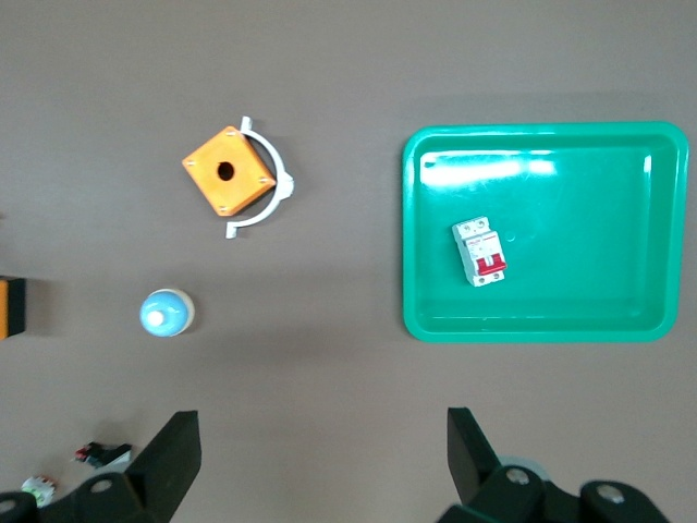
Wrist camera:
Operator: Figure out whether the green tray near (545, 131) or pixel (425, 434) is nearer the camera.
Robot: green tray near (545, 131)
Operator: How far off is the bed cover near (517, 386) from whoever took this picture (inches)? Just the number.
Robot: Not in the image.
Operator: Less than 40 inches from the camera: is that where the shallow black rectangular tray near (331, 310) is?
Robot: No shallow black rectangular tray visible.
